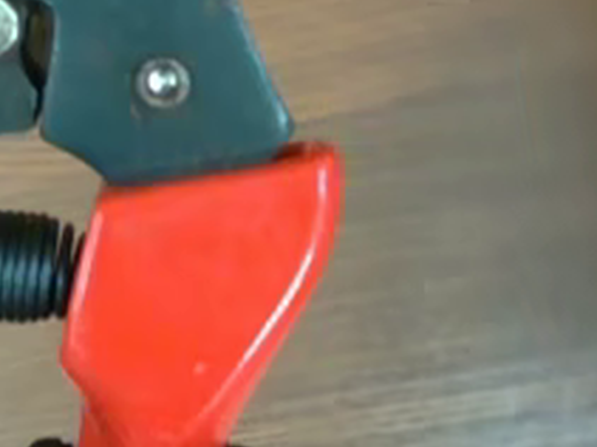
Query: At what distance from the camera does point (391, 329) appear? [inches]
Result: It's about 10.1 inches away.
Query: Of point (210, 202) and point (35, 202), which one is farther from the camera?
Result: Point (35, 202).
Query: I'm checking: point (391, 236) further than 20 inches from the camera?
Result: no
Query: What's the range from the camera to point (555, 83)? [inches]
Result: It's roughly 10.1 inches from the lens.
Query: Could you estimate how far point (318, 394) is from the camera? [inches]
Result: Estimated at 10.0 inches.
